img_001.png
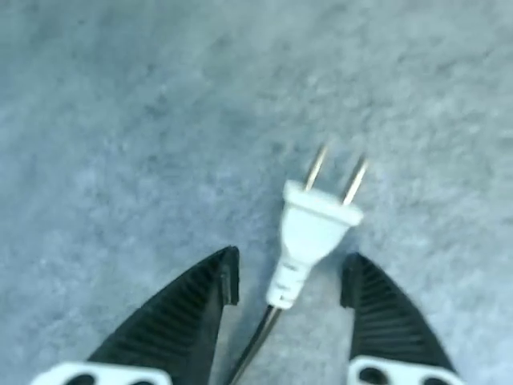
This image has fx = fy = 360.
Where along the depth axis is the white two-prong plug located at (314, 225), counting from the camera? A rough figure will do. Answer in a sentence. In this image, the depth of the white two-prong plug located at (314, 225) is roughly 109mm.
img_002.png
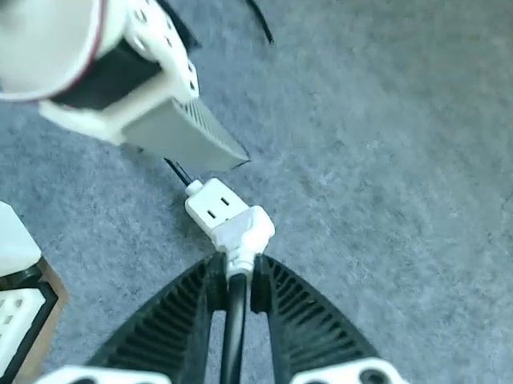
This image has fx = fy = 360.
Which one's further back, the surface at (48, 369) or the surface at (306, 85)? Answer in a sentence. Of the surface at (48, 369) and the surface at (306, 85), the one farther from the camera is the surface at (306, 85).
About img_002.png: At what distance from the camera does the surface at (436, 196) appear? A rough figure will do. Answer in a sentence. In camera coordinates, the surface at (436, 196) has a depth of 266mm.
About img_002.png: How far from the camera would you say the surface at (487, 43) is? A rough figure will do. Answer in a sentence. The z-distance from the camera to the surface at (487, 43) is 313mm.
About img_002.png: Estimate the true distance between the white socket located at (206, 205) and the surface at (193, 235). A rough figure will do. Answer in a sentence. The straight-line distance between the white socket located at (206, 205) and the surface at (193, 235) is 26mm.
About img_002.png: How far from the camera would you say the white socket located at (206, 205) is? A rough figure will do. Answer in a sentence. The depth at the white socket located at (206, 205) is 228mm.
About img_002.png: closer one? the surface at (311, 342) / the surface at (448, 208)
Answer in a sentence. Comparing the surface at (311, 342) and the surface at (448, 208), the smaller distance from the camera belongs to the surface at (311, 342).
